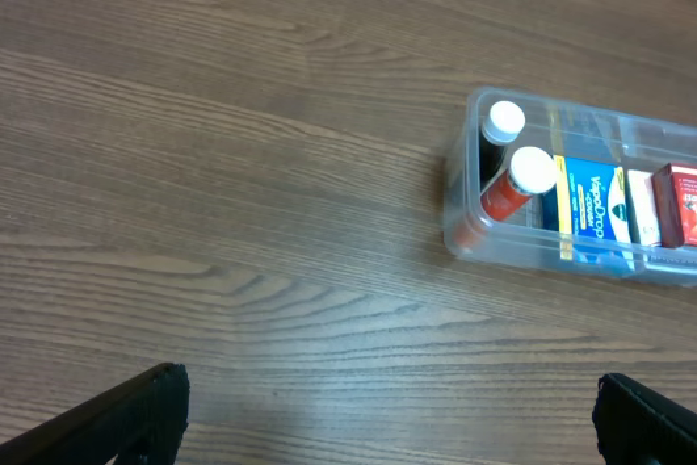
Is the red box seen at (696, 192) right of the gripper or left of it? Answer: right
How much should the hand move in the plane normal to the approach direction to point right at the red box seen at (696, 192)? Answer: right by 29.4 cm; down by 6.7 cm
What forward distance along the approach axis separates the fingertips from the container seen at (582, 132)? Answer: ~33.2 cm
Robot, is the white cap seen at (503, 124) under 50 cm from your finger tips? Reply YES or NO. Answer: YES
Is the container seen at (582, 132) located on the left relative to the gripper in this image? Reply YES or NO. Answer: NO
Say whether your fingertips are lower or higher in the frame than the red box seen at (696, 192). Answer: lower
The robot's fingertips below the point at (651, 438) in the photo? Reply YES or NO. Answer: NO
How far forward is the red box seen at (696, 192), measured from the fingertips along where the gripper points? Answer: ~31.3 cm
